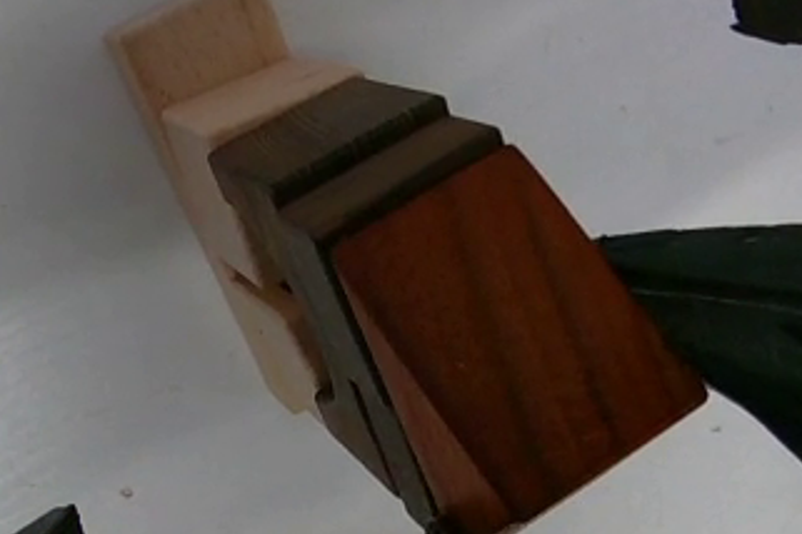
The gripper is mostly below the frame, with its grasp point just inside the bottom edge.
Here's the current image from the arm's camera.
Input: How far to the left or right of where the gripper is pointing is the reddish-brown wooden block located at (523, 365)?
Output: 3.5cm right
